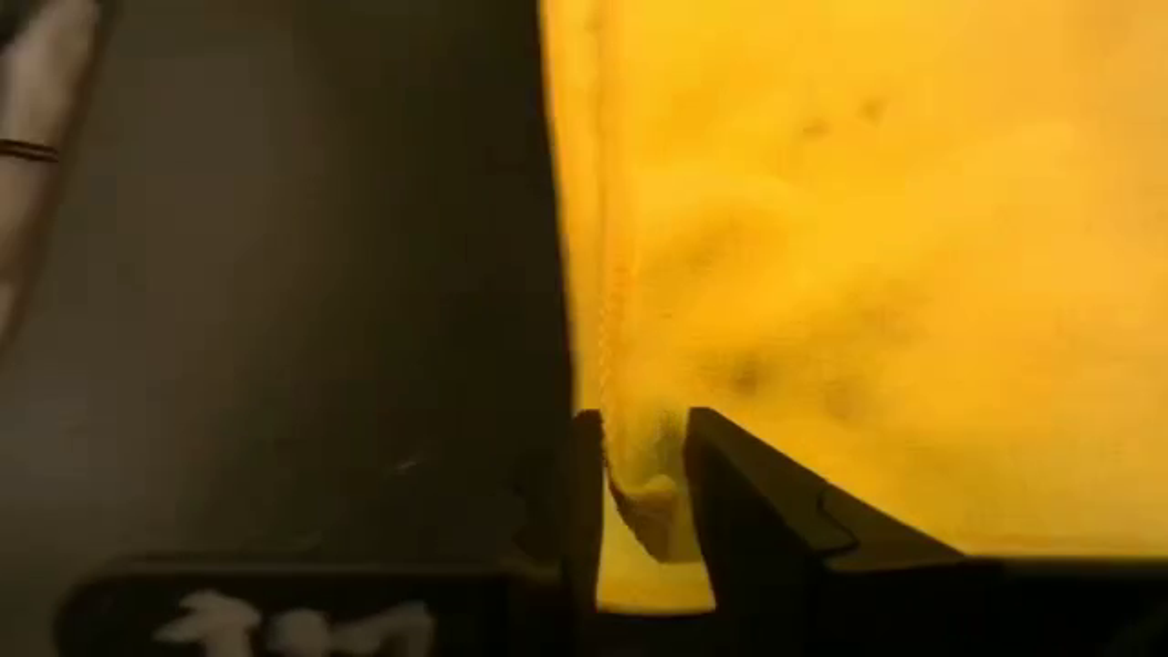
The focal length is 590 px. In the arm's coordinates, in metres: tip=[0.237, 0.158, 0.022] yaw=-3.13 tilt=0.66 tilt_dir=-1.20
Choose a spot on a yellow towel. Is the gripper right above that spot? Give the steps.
Yellow towel: pixel (862, 172)
Where the gripper would land: (660, 439)
Offset right in the image ≈ 0.048 m
Offset up in the image ≈ 0.060 m
Image right, in the arm's axes = (cos(yaw), sin(yaw)) = (cos(-3.13), sin(-3.13)) = (-1.000, -0.012)
Image up, in the arm's axes = (-sin(yaw), cos(yaw)) = (0.012, -1.000)
Move = offset right × image right + offset up × image up = 0.048 × (-1.000, -0.012) + 0.060 × (0.012, -1.000) = (-0.047, -0.061) m
Target = tip + move = (0.237, 0.158) + (-0.047, -0.061) = (0.190, 0.097) m
Length of the move = √((-0.047)² + (-0.061)²) = 0.077 m
Lined up (within 0.02 m)? 0.077 ≥ 0.02, so no
